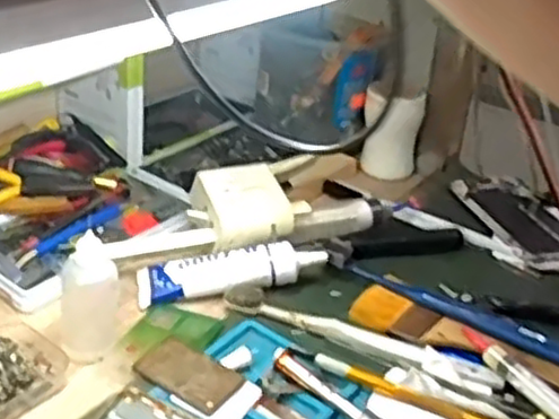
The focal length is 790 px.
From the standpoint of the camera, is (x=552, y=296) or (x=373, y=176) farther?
(x=373, y=176)

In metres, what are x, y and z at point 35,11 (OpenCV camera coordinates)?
(-0.107, -0.086, 0.329)

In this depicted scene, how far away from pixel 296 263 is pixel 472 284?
5.79 inches

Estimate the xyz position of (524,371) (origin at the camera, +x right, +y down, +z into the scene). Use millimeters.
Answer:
(146, 95, 511)

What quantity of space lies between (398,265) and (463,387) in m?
0.147

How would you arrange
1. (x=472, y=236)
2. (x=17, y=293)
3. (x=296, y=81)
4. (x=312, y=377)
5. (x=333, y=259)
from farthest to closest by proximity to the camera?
(x=296, y=81)
(x=472, y=236)
(x=333, y=259)
(x=17, y=293)
(x=312, y=377)

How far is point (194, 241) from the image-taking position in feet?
1.938

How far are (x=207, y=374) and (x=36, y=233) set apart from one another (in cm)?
22.6

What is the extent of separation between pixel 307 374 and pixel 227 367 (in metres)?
0.049

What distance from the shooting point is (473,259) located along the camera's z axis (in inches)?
25.62

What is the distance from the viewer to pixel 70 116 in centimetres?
72.8

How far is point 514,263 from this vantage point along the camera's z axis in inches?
25.58

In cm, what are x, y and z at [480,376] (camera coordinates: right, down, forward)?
(12.2, 10.1, 52.0)

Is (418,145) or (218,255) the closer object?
(218,255)

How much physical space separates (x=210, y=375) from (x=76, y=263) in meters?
0.105

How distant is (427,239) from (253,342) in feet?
0.636

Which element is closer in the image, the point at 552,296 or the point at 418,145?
the point at 552,296

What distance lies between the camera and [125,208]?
2.191ft

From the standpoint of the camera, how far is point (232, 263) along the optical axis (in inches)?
22.68

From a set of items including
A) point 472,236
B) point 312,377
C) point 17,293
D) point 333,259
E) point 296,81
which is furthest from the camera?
point 296,81

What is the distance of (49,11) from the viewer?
0.332 meters

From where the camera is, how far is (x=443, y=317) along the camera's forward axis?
1.846 feet

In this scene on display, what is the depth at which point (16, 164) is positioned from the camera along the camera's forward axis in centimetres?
63.2
